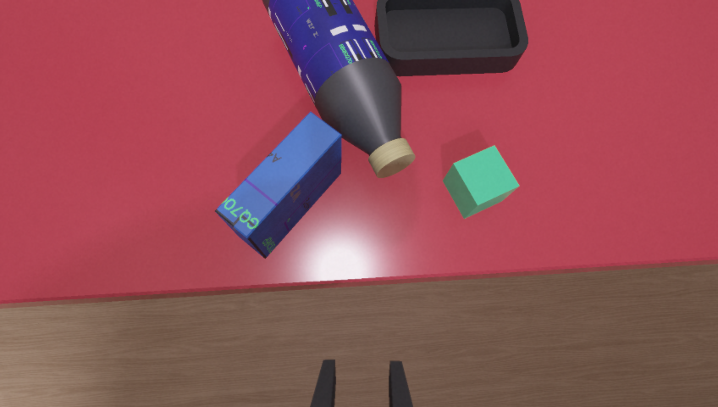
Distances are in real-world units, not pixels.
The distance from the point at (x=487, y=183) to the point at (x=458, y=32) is 148 mm.
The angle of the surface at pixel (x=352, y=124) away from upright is 34°.
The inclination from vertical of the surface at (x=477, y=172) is 90°.
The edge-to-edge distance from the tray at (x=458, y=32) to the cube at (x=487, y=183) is 81 mm.
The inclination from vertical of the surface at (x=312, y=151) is 90°.
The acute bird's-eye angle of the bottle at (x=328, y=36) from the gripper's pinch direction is 63°.
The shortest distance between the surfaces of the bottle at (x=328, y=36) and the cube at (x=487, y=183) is 26 mm.
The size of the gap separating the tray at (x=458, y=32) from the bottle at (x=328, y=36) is 8 mm.
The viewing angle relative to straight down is 18°.
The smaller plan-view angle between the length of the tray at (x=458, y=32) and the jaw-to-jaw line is 5°.
